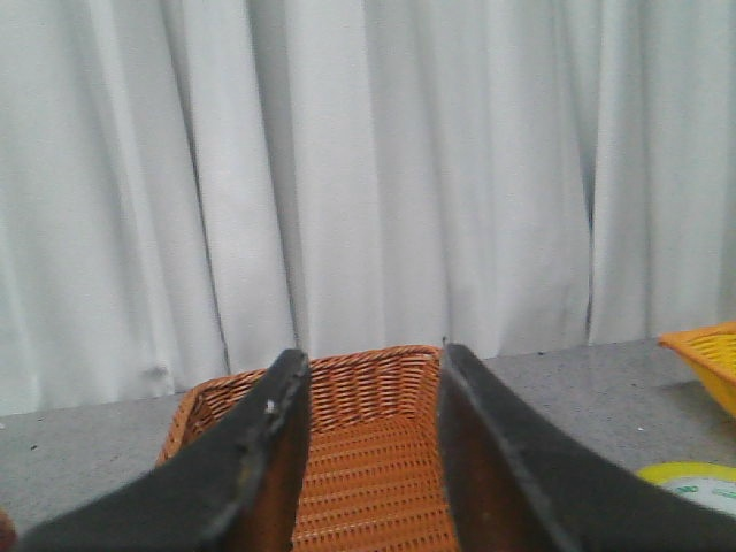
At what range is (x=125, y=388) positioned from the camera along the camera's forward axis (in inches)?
25.88

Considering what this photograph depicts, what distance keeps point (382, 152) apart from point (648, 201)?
0.31m

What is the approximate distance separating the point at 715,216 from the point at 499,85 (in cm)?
30.7

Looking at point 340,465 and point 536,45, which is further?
point 536,45

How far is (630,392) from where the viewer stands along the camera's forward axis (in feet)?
1.87

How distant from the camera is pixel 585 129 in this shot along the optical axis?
637 mm

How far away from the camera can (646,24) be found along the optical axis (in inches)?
24.87

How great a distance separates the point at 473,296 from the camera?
680 millimetres

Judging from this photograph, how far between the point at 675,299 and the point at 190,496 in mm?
756

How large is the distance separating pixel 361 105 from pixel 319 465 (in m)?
0.35

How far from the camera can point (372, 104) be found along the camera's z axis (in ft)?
1.95

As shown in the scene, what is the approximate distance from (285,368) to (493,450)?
4.0 cm

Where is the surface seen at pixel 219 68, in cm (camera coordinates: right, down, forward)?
(-15.2, -18.7, 57.8)

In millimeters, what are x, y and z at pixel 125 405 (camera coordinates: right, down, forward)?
(-276, 173, 649)

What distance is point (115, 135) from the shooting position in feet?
1.97

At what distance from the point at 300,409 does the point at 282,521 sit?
19 mm

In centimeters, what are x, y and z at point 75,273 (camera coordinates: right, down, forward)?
(-31.8, 2.2, 62.0)

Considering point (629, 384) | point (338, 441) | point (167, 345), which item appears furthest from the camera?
point (167, 345)

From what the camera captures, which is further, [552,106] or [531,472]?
[552,106]

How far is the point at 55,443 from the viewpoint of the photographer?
582 mm

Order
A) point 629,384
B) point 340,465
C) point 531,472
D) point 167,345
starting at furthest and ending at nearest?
point 167,345 > point 629,384 > point 340,465 > point 531,472

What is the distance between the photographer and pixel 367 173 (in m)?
0.61

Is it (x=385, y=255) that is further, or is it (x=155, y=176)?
(x=385, y=255)
